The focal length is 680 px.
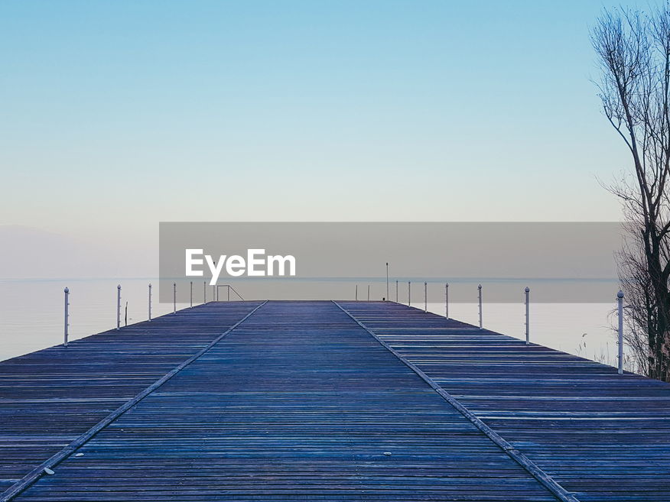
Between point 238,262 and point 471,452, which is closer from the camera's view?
point 471,452

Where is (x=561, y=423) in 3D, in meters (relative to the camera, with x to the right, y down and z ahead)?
(1.58, 1.22, 4.85)

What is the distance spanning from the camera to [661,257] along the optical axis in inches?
468

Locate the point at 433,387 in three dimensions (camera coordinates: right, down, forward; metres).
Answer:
(0.90, 1.25, 6.31)

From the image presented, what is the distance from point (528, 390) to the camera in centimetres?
625

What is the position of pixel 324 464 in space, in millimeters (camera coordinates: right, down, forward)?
(-59, 1171, 3726)

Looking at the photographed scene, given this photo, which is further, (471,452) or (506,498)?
(471,452)

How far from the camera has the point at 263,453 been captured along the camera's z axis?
3.94 meters

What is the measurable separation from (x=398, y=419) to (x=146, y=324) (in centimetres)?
973

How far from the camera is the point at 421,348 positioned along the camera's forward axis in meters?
9.51

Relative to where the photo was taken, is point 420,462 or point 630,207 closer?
point 420,462

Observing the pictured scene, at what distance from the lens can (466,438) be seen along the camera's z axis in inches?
172

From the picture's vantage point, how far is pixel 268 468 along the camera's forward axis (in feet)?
11.9

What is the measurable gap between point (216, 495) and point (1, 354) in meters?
15.9

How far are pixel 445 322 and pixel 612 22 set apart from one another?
6.35 metres

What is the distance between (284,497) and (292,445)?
1010mm

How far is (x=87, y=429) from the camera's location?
14.8 ft

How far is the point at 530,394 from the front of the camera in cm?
601

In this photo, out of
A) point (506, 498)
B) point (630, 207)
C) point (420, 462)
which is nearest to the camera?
point (506, 498)

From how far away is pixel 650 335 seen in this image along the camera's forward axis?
11.8m

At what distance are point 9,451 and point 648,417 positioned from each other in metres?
4.33

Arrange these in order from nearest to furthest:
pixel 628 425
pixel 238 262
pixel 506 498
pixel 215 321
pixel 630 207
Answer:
pixel 506 498 < pixel 628 425 < pixel 630 207 < pixel 215 321 < pixel 238 262

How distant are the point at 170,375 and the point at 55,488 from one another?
377 cm
